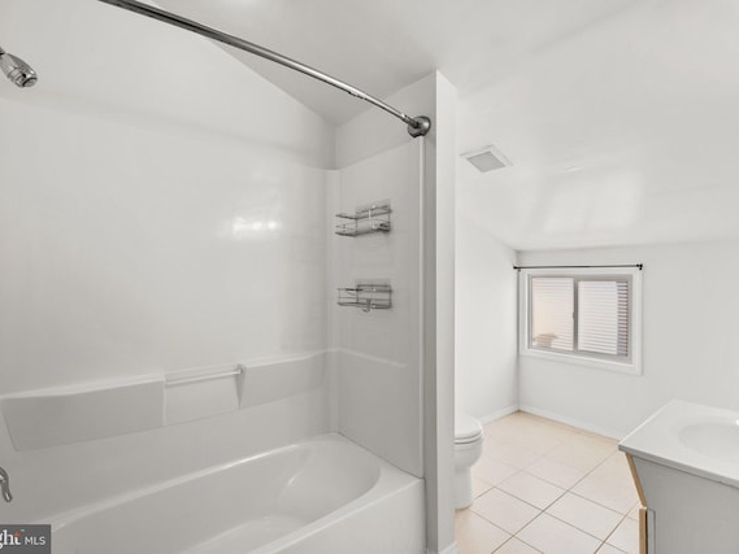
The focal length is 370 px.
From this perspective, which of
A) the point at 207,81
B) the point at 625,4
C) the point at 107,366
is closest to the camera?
the point at 625,4

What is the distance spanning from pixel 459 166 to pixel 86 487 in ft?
8.14

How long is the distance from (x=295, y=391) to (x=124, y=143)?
146 centimetres

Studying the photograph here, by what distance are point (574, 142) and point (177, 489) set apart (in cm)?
255

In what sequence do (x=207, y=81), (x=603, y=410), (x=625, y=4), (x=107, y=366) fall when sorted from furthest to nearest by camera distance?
(x=603, y=410), (x=207, y=81), (x=107, y=366), (x=625, y=4)

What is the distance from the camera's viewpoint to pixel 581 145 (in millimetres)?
1917

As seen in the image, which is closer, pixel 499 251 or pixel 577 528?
pixel 577 528

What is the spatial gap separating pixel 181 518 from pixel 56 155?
63.7 inches

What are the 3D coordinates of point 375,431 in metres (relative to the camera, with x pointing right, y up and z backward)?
(0.04, -0.81, -1.95)

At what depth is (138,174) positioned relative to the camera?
166 cm

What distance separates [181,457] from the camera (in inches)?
68.8

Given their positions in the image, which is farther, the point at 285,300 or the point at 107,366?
the point at 285,300

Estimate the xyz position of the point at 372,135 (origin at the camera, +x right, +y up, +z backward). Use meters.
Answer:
(0.02, 0.78, -2.04)

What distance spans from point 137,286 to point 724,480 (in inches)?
89.9

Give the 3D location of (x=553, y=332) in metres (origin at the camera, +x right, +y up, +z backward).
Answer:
(1.87, -0.56, -3.72)

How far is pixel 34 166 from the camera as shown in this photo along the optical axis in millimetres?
1435

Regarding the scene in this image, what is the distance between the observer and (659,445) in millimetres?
1357

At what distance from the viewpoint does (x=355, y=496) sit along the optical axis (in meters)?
1.85

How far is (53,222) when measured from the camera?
1475 mm

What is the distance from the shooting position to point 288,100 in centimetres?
215

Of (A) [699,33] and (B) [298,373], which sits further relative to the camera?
(B) [298,373]

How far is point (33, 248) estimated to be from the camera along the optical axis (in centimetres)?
144

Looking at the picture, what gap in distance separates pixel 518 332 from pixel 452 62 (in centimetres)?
297
